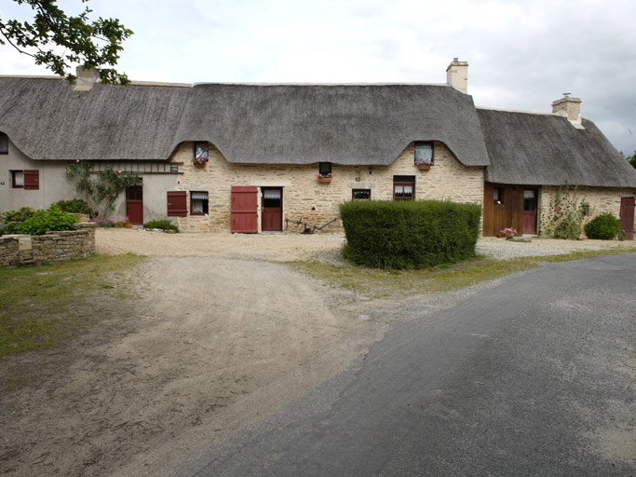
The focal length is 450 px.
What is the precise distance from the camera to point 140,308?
6.56 metres

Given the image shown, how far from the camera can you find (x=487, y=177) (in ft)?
63.7

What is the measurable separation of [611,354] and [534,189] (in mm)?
17704

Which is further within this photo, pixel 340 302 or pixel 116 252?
pixel 116 252

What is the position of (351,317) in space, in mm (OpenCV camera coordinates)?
(491, 1148, 6521)

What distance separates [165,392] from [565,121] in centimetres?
2460

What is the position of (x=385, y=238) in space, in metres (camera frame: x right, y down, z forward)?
(1.53, 0.01, 10.20)

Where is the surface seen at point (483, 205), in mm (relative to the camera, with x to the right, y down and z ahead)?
(7379, -1474, 19791)

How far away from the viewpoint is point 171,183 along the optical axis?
18741 mm

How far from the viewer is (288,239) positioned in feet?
51.0

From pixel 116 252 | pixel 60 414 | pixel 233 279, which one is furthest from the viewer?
pixel 116 252

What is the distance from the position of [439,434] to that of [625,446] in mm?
1253

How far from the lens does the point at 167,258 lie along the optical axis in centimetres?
1075

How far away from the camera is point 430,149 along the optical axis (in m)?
19.3

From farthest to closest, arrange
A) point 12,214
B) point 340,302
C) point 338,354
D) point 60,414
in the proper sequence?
point 12,214 → point 340,302 → point 338,354 → point 60,414

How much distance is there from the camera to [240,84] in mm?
20910

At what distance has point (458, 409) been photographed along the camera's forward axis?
3.59m

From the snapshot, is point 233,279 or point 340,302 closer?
point 340,302

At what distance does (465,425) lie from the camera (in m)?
3.34

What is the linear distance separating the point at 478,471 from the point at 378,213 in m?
7.65

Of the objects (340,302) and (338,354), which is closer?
(338,354)

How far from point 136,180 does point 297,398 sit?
55.5ft

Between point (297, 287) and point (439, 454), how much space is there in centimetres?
555
